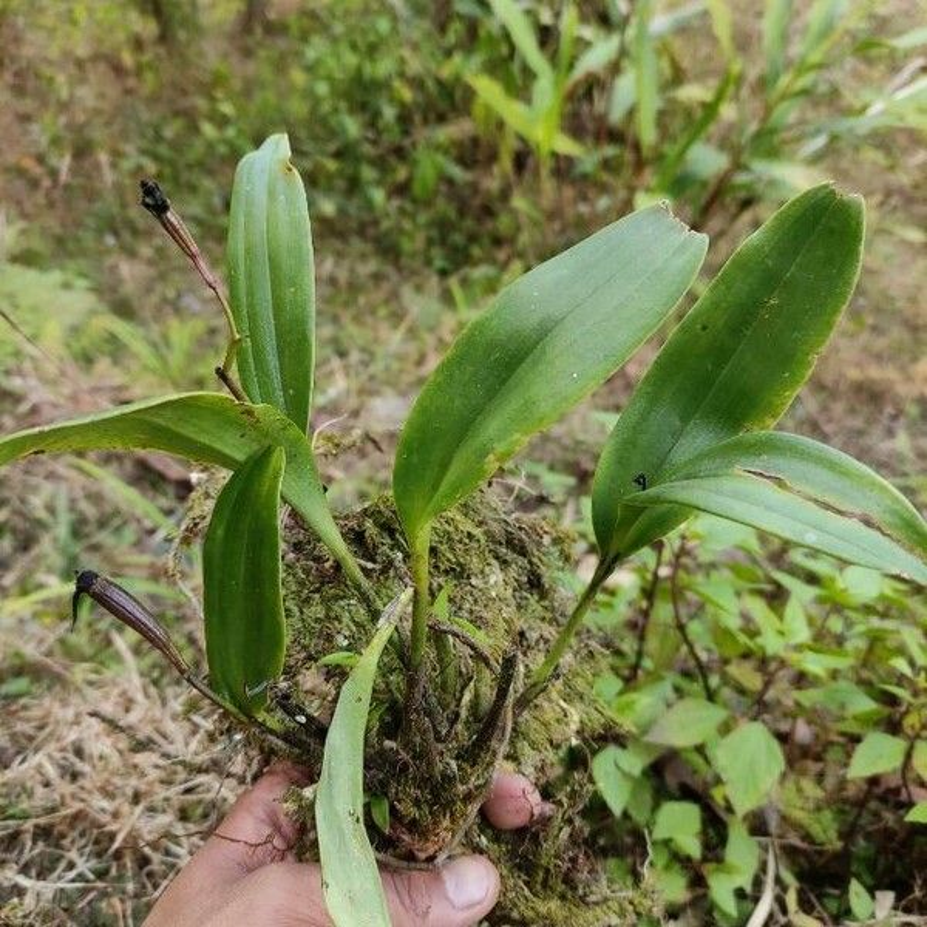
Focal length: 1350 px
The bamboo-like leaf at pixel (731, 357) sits 15.5 inches from the camera.
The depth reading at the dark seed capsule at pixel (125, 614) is 14.7 inches.
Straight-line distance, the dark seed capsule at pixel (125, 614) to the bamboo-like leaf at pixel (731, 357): 7.4 inches.
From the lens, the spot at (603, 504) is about 16.1 inches away.
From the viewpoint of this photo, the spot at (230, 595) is 15.2 inches away.
